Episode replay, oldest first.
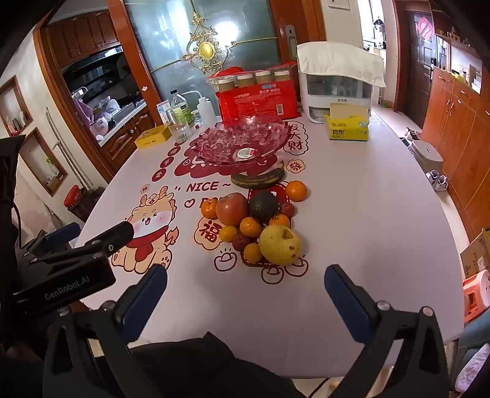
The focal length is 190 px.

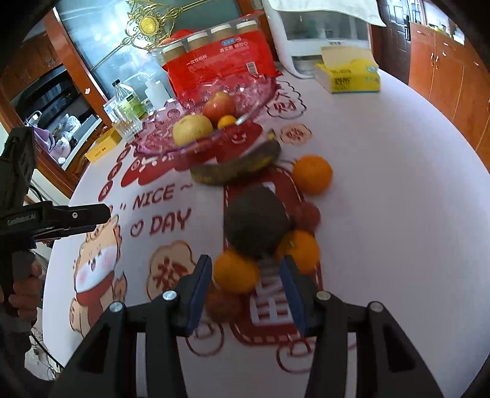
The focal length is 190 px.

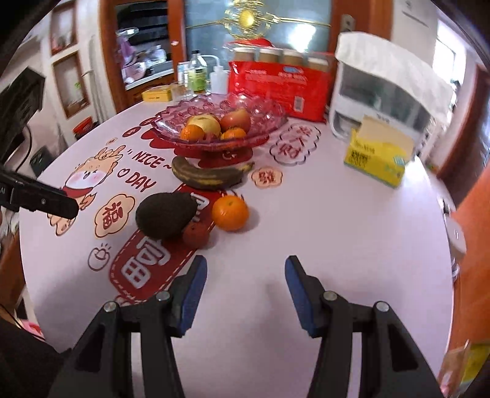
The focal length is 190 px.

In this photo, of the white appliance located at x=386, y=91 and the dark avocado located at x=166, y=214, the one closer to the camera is the dark avocado.
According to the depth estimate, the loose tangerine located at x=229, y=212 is 21.7 cm from the camera.
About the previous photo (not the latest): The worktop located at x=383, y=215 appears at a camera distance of 16.4 cm.
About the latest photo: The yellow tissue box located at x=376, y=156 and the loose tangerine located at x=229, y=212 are 29.8 cm apart.
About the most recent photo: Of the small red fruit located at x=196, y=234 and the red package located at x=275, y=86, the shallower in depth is the small red fruit.
